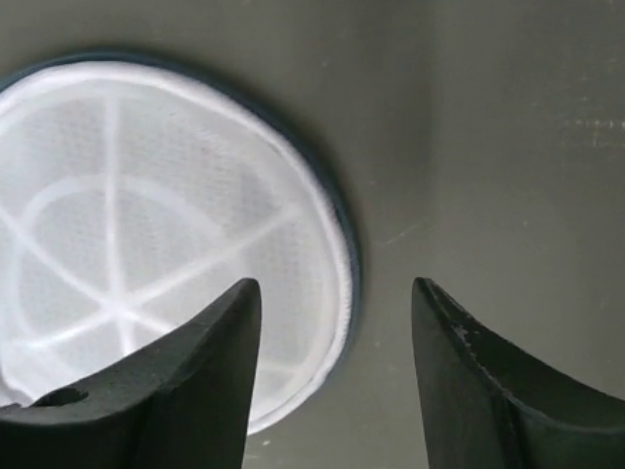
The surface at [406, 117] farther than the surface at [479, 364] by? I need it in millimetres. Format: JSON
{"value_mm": 77}
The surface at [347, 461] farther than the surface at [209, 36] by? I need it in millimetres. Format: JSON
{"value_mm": 81}
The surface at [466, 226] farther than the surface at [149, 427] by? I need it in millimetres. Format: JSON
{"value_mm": 112}
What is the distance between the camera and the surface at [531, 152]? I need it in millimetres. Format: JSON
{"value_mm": 162}
